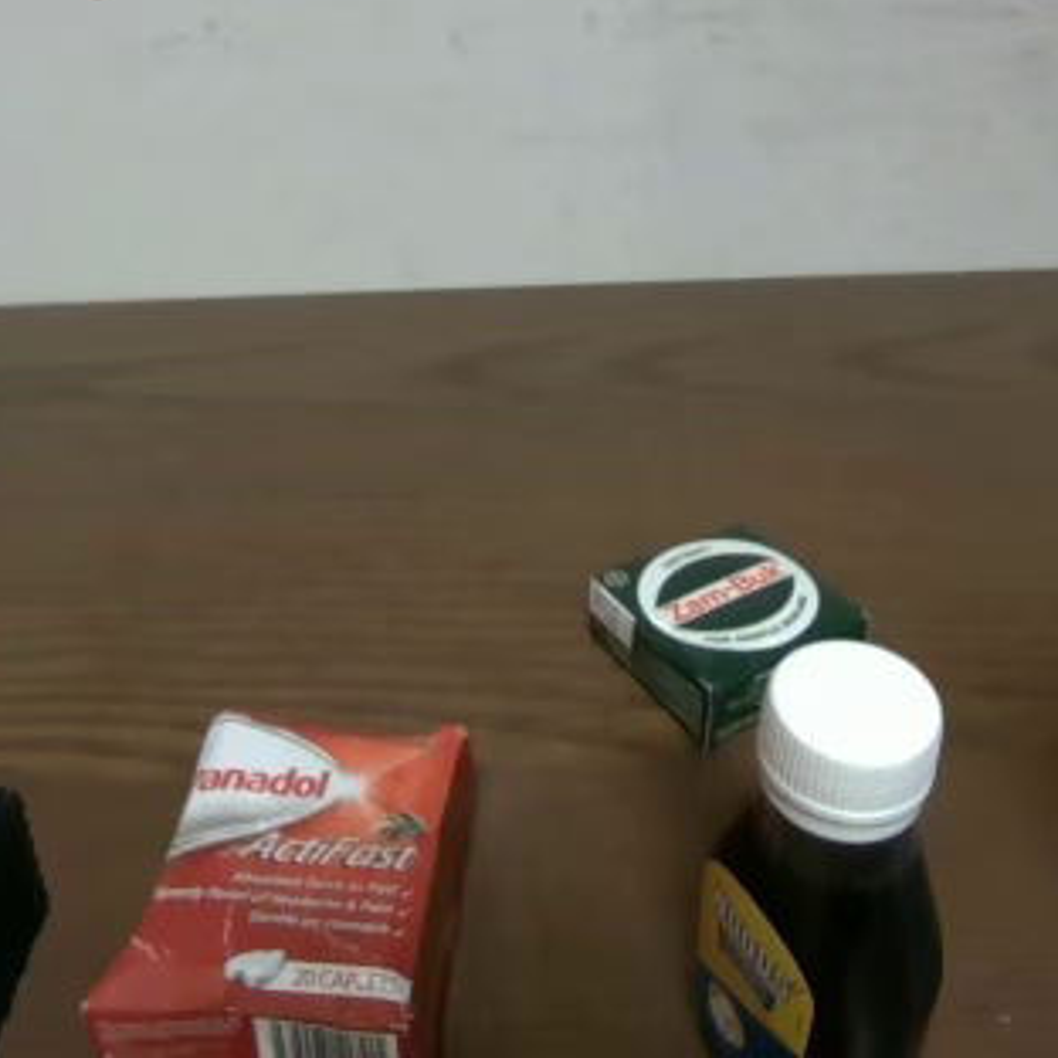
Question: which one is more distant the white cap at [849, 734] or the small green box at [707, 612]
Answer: The small green box.

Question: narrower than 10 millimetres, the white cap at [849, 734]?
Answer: No.

